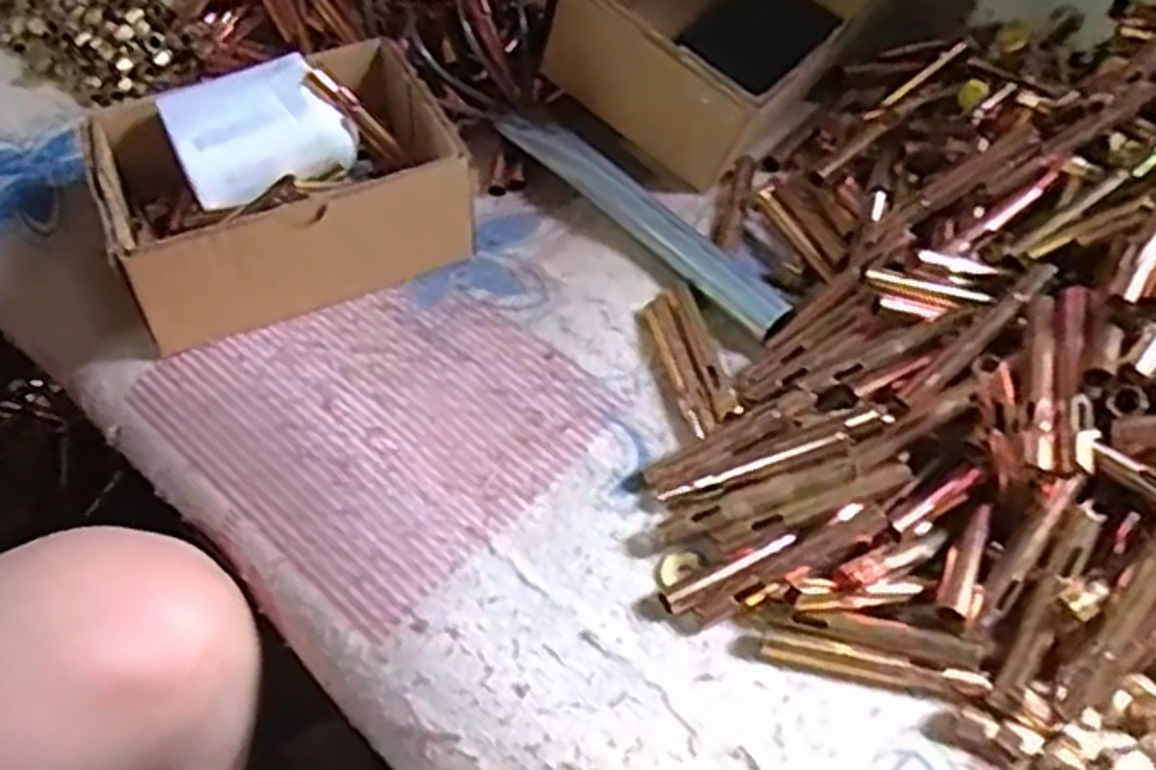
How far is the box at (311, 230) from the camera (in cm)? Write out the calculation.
Edge pixels: (106, 248), (465, 146)
Actual size ≈ 20.5 cm
Size in pixels = √((465 - 106)² + (248 - 146)²) = 373 px
Focal length ≈ 980 px
Depth = focal length × actual size / size in pixels = 980 × 20.5 / 373 = 53.9 cm
